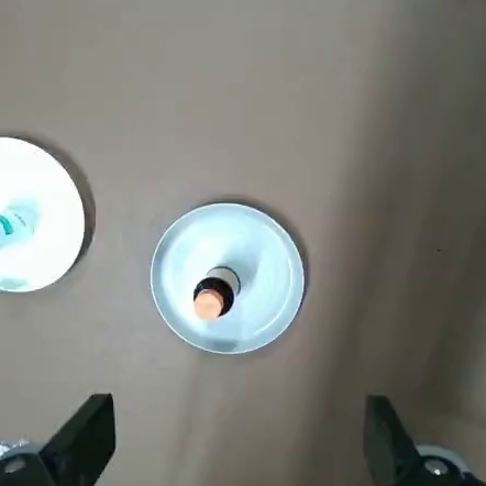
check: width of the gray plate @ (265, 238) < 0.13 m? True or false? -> false
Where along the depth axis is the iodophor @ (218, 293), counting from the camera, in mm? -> In camera coordinates, the iodophor @ (218, 293) has a depth of 438 mm.
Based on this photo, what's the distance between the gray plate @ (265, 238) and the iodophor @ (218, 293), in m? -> Between the gray plate @ (265, 238) and the iodophor @ (218, 293), the distance is 0.107 m.
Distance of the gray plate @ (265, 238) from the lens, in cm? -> From the lens, the gray plate @ (265, 238) is about 51.1 cm away.
